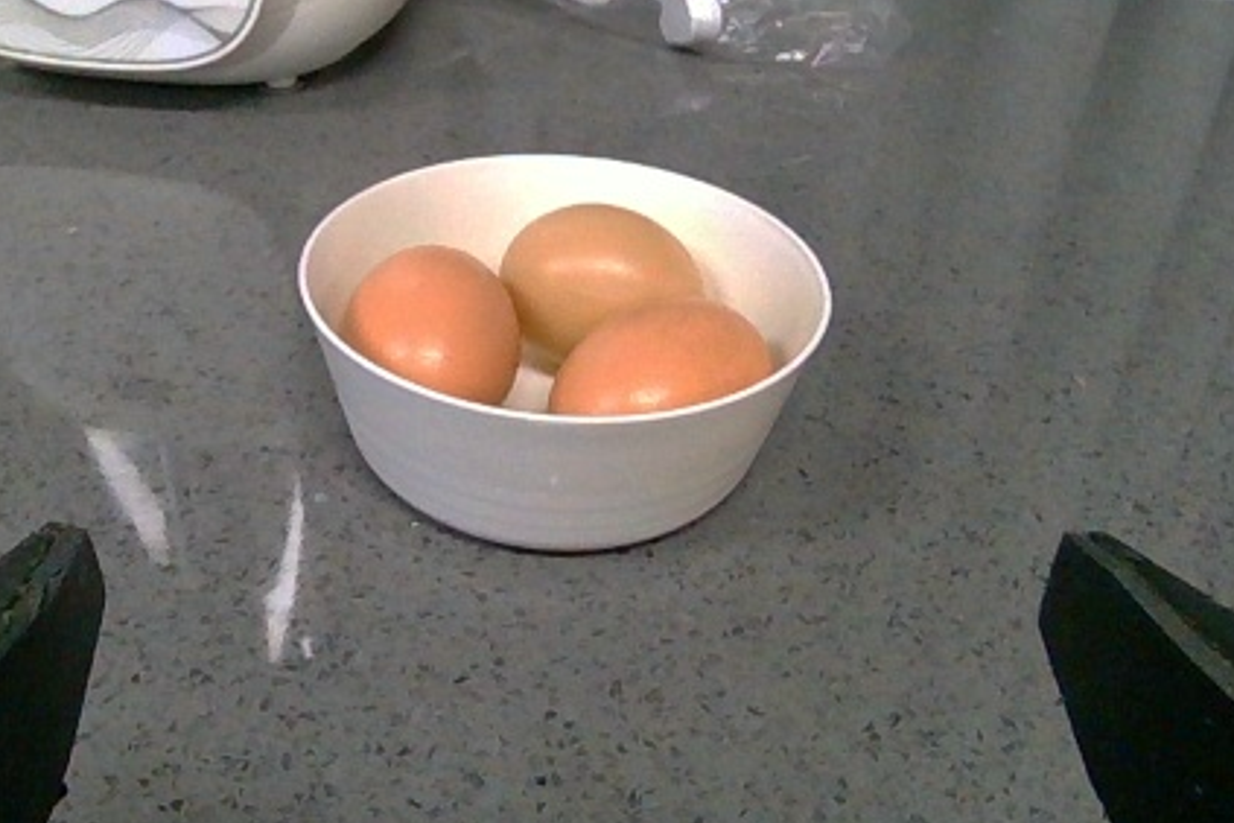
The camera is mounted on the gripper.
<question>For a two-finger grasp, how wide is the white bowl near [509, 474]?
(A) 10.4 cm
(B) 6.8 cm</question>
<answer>A</answer>
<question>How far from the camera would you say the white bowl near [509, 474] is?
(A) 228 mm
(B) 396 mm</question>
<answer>A</answer>
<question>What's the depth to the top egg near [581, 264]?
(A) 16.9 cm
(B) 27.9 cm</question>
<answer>B</answer>
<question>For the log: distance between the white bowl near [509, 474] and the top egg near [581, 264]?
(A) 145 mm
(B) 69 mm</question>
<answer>B</answer>
